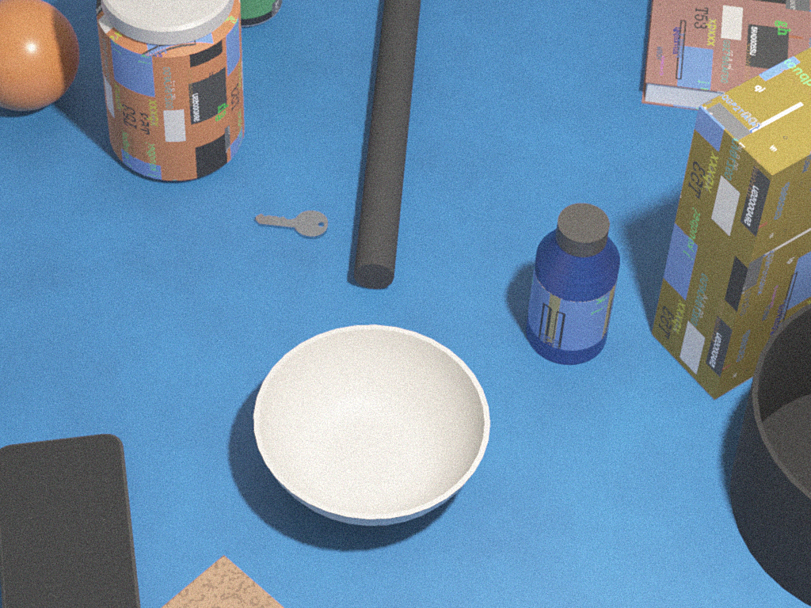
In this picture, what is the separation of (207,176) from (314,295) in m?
0.119

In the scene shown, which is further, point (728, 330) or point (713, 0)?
point (713, 0)

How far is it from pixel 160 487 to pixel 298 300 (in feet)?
0.518

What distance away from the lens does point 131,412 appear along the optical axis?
4.196 ft

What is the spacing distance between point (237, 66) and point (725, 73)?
1.085 feet

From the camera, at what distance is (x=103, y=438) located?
4.125ft

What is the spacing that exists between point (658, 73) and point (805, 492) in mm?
388

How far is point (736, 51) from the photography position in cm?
145.2

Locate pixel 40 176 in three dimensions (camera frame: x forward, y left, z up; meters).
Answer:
(1.390, 0.234, 0.082)

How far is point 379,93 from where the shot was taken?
1.415 m

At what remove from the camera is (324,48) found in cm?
146.9

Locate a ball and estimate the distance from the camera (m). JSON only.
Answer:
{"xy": [35, 55], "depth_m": 1.371}

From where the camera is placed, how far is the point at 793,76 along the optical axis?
46.55 inches

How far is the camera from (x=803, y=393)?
129.7 centimetres

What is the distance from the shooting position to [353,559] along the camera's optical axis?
122.3 cm

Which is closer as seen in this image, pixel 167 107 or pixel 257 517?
pixel 257 517

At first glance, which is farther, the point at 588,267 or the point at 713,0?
the point at 713,0

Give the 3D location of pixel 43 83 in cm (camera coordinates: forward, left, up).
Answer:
(138.1, 23.1, 14.1)

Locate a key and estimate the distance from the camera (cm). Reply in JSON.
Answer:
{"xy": [300, 224], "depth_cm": 136.8}
